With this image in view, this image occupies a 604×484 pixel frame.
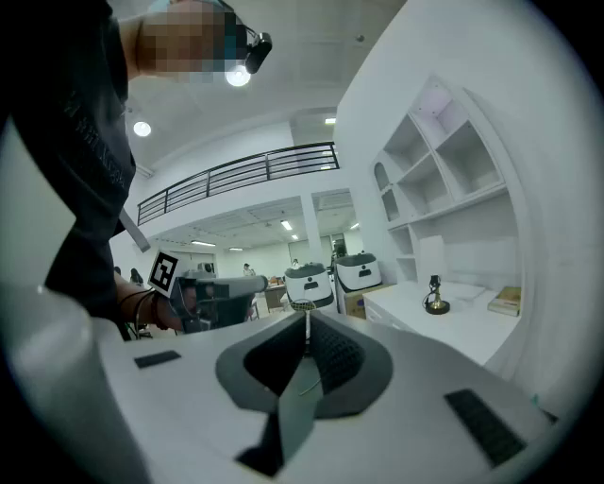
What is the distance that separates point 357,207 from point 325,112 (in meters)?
3.071

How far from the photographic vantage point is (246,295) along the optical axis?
20.8 cm

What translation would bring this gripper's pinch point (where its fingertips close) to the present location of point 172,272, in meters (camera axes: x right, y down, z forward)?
(-0.215, 0.003, 0.081)

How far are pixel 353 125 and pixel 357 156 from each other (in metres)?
0.492

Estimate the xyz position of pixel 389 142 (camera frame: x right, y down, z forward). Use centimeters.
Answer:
(66.4, -75.3, 88.1)

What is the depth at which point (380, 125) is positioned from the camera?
1.152m

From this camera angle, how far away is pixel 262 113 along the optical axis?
9.716 ft

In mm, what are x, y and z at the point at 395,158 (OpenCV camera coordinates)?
(759, -667, 961)

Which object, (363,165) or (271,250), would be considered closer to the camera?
(363,165)

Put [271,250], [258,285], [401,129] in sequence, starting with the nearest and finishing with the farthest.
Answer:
[258,285] → [401,129] → [271,250]

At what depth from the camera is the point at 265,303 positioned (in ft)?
12.863

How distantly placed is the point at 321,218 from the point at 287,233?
1282 mm

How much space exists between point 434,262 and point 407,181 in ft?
2.265

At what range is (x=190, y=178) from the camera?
3.066m

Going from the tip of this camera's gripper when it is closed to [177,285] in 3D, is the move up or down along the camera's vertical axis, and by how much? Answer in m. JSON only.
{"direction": "down", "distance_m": 0.023}

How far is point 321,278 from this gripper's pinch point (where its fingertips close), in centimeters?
158.4

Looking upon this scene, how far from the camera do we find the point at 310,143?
10.827ft

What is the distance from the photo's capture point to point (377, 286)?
1.496 metres

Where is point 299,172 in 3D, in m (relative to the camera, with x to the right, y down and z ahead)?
(-0.088, -1.469, 2.959)

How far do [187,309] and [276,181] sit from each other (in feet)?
9.461

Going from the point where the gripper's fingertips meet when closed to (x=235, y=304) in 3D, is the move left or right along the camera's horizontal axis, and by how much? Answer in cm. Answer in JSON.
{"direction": "left", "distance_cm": 10.5}

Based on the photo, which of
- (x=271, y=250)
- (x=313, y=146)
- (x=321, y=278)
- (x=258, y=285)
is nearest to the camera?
(x=258, y=285)

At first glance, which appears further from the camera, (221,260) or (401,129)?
(221,260)

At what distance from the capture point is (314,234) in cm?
258.5

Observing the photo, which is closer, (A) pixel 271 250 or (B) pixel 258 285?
(B) pixel 258 285

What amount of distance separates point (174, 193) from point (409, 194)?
196.19 inches

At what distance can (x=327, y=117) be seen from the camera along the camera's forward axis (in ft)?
10.833
